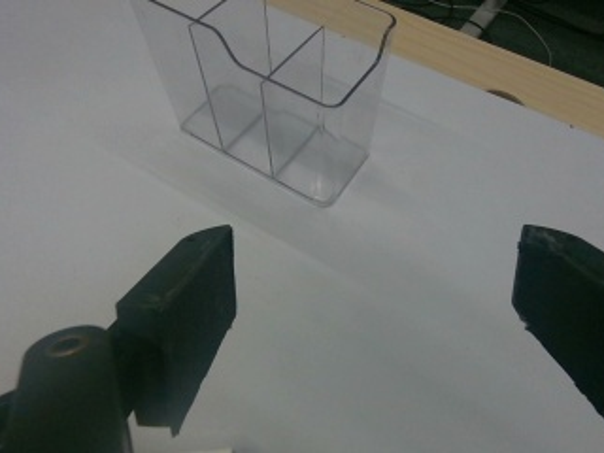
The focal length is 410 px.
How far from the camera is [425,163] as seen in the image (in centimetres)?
28.0

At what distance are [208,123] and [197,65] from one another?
0.148ft

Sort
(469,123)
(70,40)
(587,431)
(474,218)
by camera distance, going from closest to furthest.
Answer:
1. (587,431)
2. (474,218)
3. (469,123)
4. (70,40)

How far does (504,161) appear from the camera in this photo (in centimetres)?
27.9

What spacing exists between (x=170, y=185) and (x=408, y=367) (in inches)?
7.26

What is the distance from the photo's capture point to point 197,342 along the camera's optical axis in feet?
0.25

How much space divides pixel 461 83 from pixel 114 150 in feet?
0.87

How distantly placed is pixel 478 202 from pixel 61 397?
0.26 metres

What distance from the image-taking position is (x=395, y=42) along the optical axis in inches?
14.89

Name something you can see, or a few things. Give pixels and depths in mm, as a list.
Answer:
- organizer (268, 104): 217 mm

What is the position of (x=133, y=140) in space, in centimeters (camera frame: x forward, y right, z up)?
(29.6, -11.7, 6.0)

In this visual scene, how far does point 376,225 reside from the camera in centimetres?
25.6

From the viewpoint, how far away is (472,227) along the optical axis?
0.25 metres

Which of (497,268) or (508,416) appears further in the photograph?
(497,268)

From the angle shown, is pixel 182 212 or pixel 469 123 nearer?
pixel 182 212

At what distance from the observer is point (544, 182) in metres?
0.27

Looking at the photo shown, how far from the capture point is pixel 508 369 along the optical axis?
0.21 meters

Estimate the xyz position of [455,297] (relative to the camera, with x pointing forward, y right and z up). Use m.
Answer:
(0.231, 0.089, -0.041)
